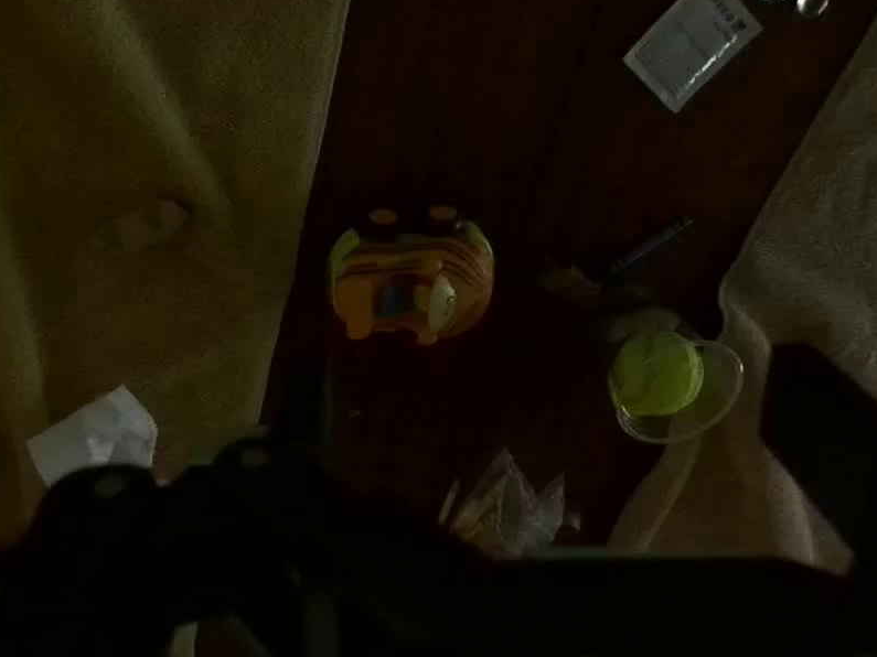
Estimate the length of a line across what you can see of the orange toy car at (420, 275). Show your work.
Real span ≈ 11.6 cm
Opposite edges: (328, 281), (492, 272)
Span in pixels = √((492 - 328)² + (281 - 272)²) = 164 px
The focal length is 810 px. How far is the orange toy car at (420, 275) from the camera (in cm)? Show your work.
Depth = focal length · real span / span in pixels = 810 · 11.6 / 164 = 57.3 cm
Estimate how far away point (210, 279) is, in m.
0.58
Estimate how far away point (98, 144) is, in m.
0.52
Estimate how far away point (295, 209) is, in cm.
57.0
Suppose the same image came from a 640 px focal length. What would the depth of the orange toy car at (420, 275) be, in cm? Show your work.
Depth = focal length · real span / span in pixels = 640 · 11.6 / 164 = 45.3 cm
